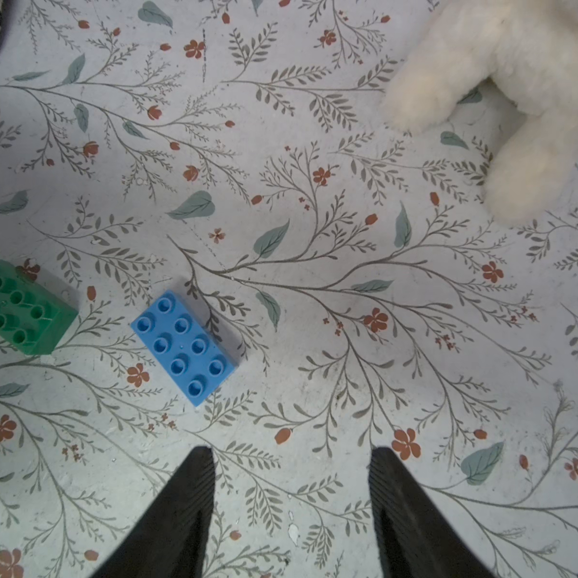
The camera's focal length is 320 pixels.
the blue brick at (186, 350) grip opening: 33 millimeters.
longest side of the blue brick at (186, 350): 64 millimeters.
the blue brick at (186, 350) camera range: 201 millimeters.
